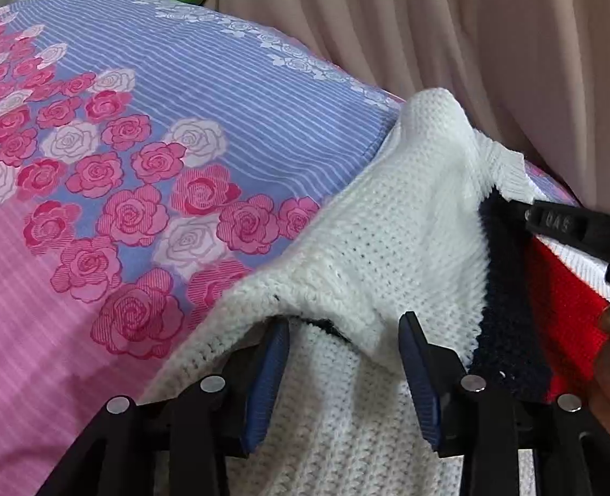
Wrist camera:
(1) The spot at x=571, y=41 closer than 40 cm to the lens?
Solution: yes
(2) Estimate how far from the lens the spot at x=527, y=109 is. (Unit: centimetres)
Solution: 27.4 cm
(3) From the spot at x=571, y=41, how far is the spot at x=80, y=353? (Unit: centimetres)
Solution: 41.8 cm
